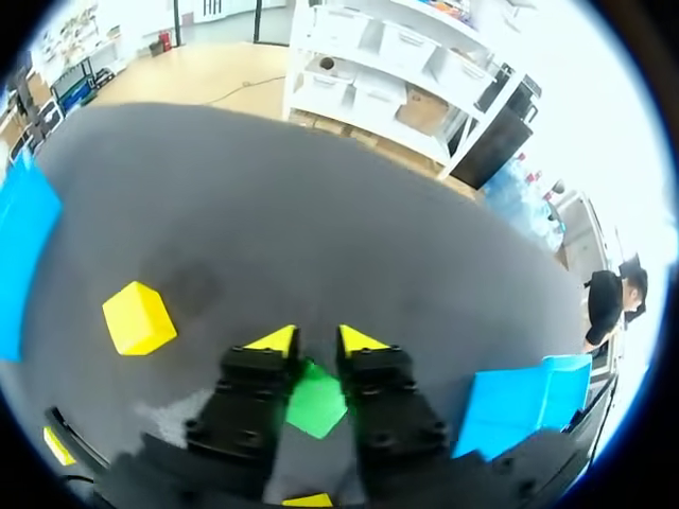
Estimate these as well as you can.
Operator: The table located at 212,212 further away than the green cube located at 314,403?
Robot: yes
Operator: Distance from camera to the spot at 150,253: does it exceed 72 millimeters?
Robot: yes
Operator: I want to know how far the spot at 493,257 is from the camera. Reply in plain English.
Robot: 178 millimeters from the camera.
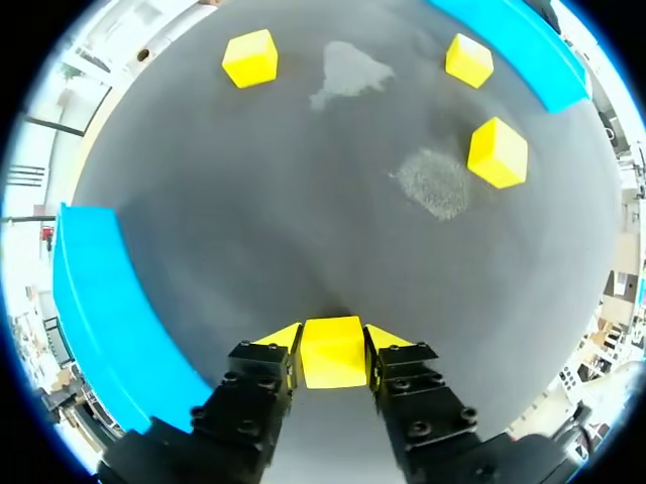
Operator: The yellow cube located at 334,358 further away than the spot at 368,208?
Robot: no
Operator: Distance from camera to the spot at 504,175: does it exceed 170 millimeters?
Robot: no
Operator: I want to know how far the spot at 350,319 is from the camera. Reply in plain English.
Robot: 116 millimeters from the camera.
